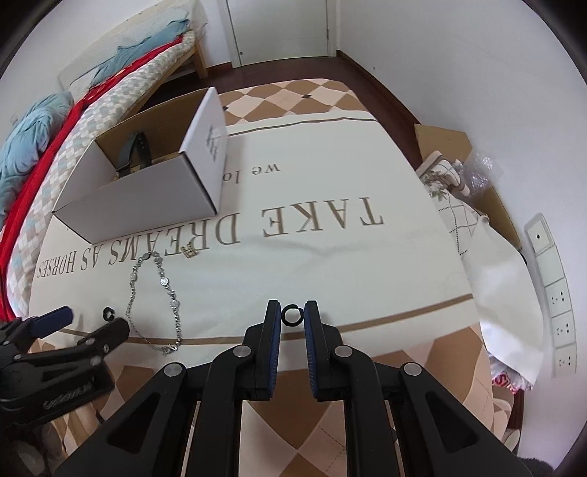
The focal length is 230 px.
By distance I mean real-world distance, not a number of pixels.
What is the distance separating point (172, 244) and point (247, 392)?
0.515 ft

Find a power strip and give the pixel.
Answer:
(552, 290)

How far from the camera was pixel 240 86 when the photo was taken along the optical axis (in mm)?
1256

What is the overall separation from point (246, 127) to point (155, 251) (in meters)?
0.178

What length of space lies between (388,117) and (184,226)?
120.6 cm

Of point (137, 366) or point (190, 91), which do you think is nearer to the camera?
point (137, 366)

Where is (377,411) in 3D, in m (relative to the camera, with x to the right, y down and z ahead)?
(0.022, 0.042, 0.044)

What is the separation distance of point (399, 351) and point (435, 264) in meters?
0.074

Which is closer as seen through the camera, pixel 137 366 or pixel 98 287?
pixel 137 366

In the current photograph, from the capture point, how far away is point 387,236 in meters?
0.166

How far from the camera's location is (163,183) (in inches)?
5.56

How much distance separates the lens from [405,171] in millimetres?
196

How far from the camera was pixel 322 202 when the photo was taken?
183 mm

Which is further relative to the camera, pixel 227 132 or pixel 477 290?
pixel 477 290

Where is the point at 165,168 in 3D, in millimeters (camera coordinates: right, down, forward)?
(-86, -55, 130)

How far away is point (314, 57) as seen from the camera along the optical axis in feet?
4.931

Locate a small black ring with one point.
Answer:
[292,316]

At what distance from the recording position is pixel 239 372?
0.215ft

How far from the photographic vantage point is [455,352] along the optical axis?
0.120 meters
